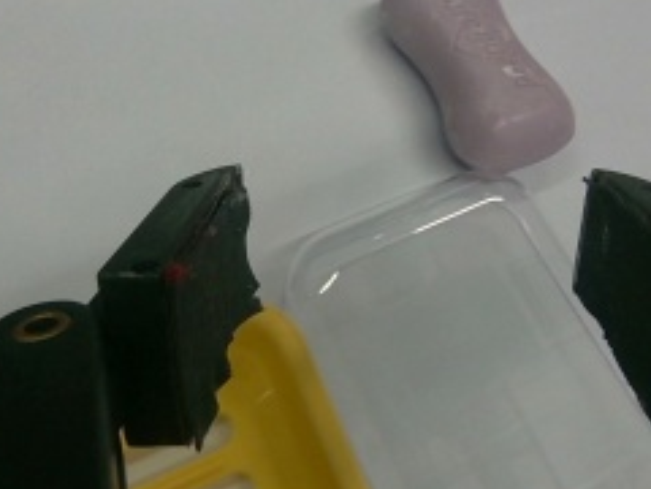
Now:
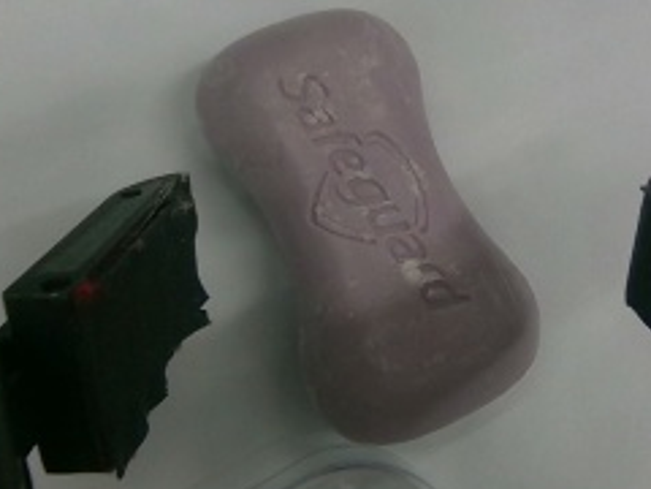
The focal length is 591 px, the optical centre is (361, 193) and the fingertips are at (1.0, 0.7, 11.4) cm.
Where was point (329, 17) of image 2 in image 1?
out of view
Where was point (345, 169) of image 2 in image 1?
[470, 27]
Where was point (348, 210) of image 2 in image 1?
[473, 44]
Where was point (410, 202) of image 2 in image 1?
[504, 42]
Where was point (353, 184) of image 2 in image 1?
[475, 34]
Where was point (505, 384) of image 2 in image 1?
[560, 140]
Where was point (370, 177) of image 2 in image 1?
[483, 31]
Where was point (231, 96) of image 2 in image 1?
out of view
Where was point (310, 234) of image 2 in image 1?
[452, 58]
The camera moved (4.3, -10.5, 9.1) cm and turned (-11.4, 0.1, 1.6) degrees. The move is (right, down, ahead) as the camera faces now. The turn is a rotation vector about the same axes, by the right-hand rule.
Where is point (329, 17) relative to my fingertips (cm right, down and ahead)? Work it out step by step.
Match in image 1: out of view, so can't triangulate
Depth: about 13.6 cm
Right of the camera = (x - centre x) * depth / focal length = (329 - 361) * 13.6 / 591 = -0.7 cm
Down from the camera = (y - centre y) * depth / focal length = (17 - 193) * 13.6 / 591 = -4.1 cm
From the fingertips = (right, down, depth) - fingertips = (-0.7, -4.1, 13.6) - (1.0, 0.7, 11.4) = (-1.7, -4.8, 2.2) cm
Between the fingers? no
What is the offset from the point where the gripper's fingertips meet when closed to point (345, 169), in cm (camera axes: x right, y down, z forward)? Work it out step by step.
Match in image 1: (470, 27)
Lens distortion: small
Without the rotation = (470, 27) rotated by (11.4, -0.1, -1.6) degrees = (471, -113)
Parallax in y = -113 - 169 = -282 px
Pixels from centre = -113 - 193 = -306 px
Depth = (focal length * move down - pixels from centre * move ahead) / parallax = (591 * (-10.5) - (-306) * 9.1) / (-282) = (-6205.5 - (-2784.6)) / (-282) = -3420.9 / (-282) = 12.1 cm
Right of the camera = (x - centre x) * depth / focal length = (345 - 361) * 12.1 / 591 = -0.3 cm
Down from the camera = (y - centre y) * depth / focal length = (169 - 193) * 12.1 / 591 = -0.5 cm
From the fingertips = (right, down, depth) - fingertips = (-0.3, -0.5, 12.1) - (1.0, 0.7, 11.4) = (-1.3, -1.2, 0.7) cm
Between the fingers? maybe
